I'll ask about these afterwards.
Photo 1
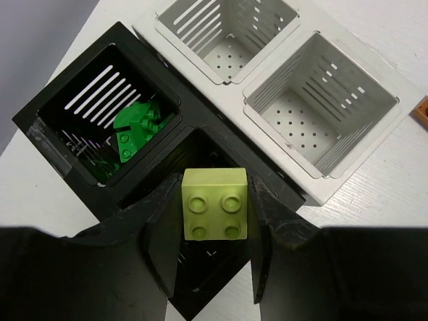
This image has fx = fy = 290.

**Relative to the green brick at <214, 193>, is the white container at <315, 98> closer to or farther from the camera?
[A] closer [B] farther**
[B] farther

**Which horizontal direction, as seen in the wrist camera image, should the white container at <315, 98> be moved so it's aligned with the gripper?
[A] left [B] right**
[A] left

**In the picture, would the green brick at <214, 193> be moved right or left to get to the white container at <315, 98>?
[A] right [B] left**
[A] right

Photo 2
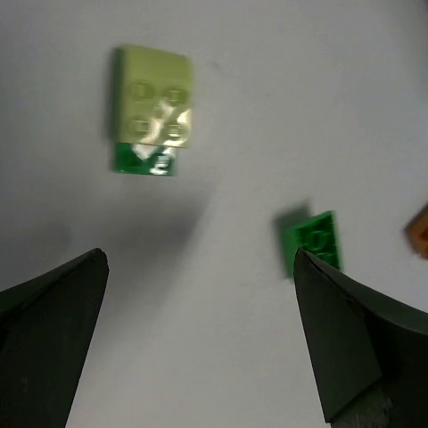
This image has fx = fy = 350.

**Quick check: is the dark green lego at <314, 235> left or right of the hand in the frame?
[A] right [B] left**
[A] right

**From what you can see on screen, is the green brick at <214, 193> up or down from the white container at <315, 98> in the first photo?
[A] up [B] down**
[B] down

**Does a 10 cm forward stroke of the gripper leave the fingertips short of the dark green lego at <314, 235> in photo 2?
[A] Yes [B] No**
[B] No

